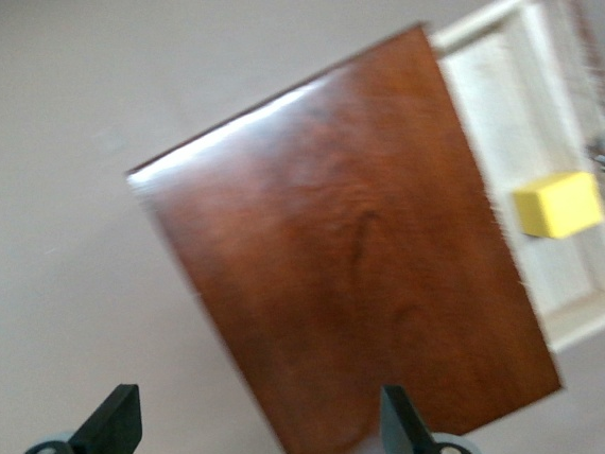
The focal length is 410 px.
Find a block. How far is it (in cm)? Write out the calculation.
Position in the image: (559, 205)
Edges: (549, 175), (566, 237)
Size in pixels = √((566 - 549)² + (237 - 175)²) = 64 px
Physical size ≈ 6.3 cm
Distance from the camera = focal length · physical size / size in pixels = 410 · 6.3 / 64 = 40.4 cm
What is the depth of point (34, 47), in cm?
49.6
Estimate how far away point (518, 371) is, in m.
0.363
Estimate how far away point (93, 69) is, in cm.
50.2
